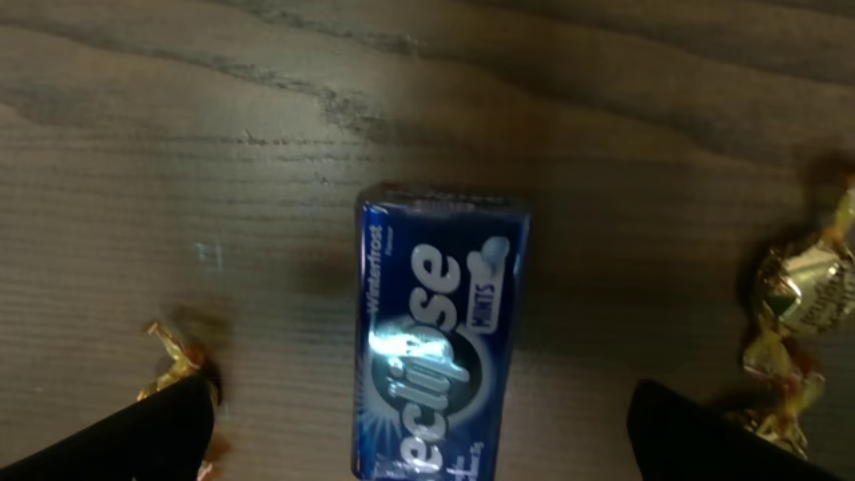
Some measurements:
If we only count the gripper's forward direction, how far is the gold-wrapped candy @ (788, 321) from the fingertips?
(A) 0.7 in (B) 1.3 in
(A) 0.7 in
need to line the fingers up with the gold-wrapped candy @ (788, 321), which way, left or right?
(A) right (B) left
(A) right
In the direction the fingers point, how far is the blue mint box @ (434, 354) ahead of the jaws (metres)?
0.006 m.
